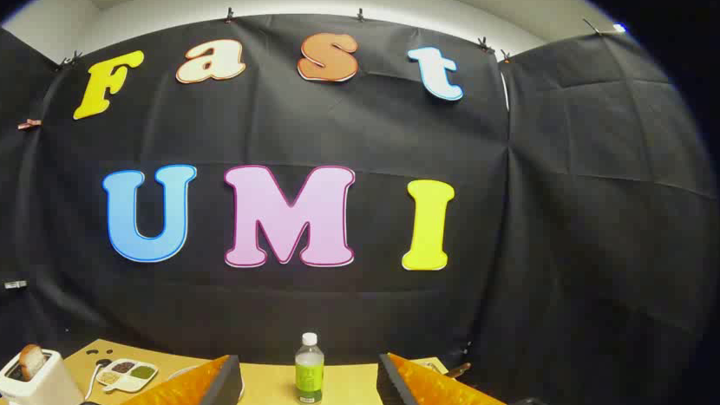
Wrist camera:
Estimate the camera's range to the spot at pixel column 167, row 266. 67 cm
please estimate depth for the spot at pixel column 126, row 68 69 cm
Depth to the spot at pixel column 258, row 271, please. 72 cm
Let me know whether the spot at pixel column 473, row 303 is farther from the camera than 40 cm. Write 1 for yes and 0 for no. 1
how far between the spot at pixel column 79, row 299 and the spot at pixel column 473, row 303 143 cm
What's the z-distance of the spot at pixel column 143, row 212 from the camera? 66 cm
